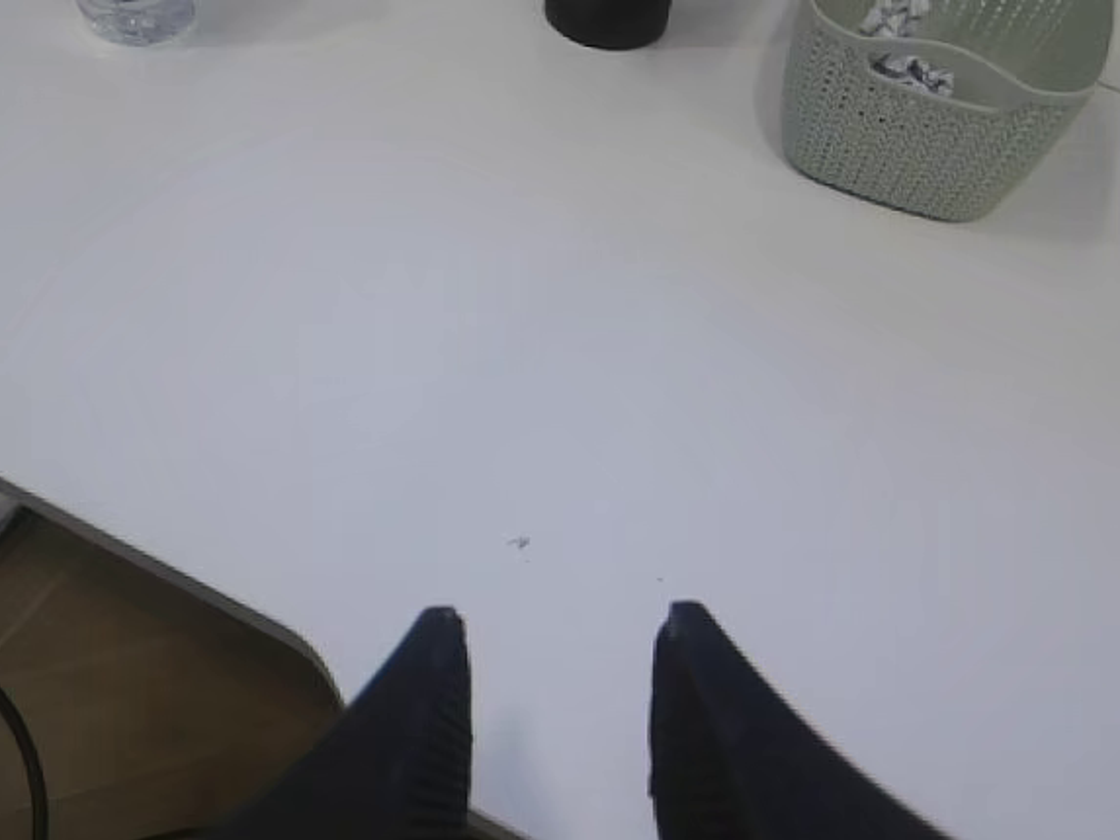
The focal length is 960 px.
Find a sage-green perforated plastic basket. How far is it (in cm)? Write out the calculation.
Pixel: (917, 151)
Edges: (782, 110), (1077, 110)
Size in the image = 1077 - 782 = 295 px
Real size ≈ 14.2 cm
Distance from the camera = focal length · real size / size in the image = 960 · 14.2 / 295 = 46.2 cm
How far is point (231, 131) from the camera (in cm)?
51.0
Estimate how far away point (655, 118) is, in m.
0.560
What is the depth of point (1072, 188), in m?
0.560
